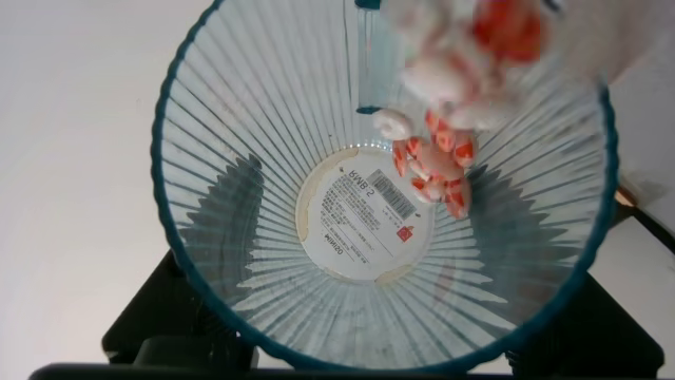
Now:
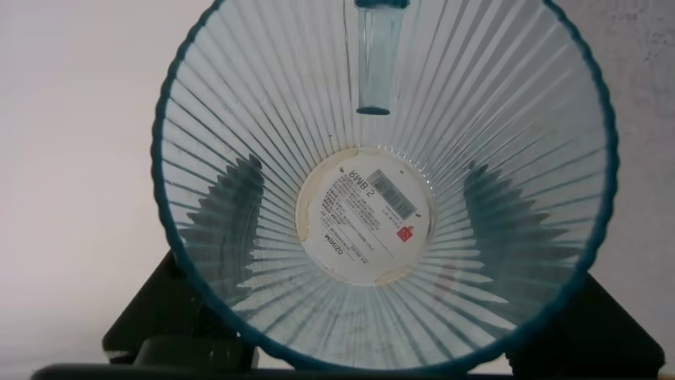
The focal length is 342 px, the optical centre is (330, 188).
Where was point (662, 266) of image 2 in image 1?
out of view
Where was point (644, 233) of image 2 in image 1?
out of view
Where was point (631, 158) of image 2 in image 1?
out of view
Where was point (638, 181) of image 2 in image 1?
out of view
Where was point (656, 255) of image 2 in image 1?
out of view
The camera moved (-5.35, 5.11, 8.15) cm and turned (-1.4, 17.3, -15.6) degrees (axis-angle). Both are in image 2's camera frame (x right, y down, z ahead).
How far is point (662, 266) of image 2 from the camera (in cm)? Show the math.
In image 1: out of view, so can't triangulate
Depth by eye ≈ 40.7 cm
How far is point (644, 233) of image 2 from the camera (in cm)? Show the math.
In image 1: out of view, so can't triangulate
Depth by eye ≈ 40.7 cm
